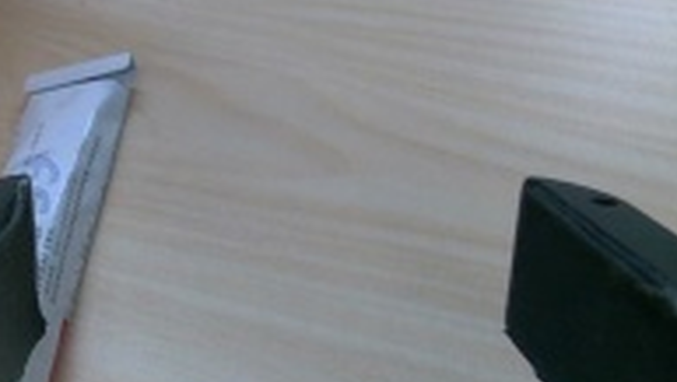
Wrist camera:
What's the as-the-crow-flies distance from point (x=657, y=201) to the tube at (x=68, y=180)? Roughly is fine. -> 145 millimeters
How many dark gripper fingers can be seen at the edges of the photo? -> Two gripper fingers
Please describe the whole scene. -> A pale, light-brown surface with a wood grain fills most of the view. A whitish tube with a flat crimped end lies on the left, partly hidden by a dark gripper finger. Another dark gripper finger is at the lower right, and the space between the two fingers is empty.
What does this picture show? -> It shows a slightly blurry, close view of a whitish tube lying on a wood-grain surface, with two dark gripper fingers at the edges.
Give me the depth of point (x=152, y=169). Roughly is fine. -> 203 millimeters
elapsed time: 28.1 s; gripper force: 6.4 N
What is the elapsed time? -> The elapsed time is 28.1 s.
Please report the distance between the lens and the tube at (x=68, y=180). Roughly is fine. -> 185 millimeters
